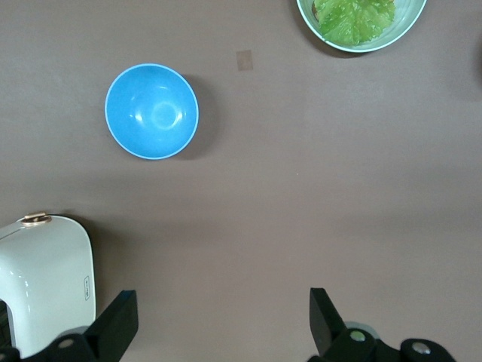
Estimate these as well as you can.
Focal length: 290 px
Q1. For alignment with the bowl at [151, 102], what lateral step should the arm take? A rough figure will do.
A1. left by 14 cm

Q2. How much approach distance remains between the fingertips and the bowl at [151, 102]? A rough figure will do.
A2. 31 cm

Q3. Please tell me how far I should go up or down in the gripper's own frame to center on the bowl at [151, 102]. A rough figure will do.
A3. up by 17 cm

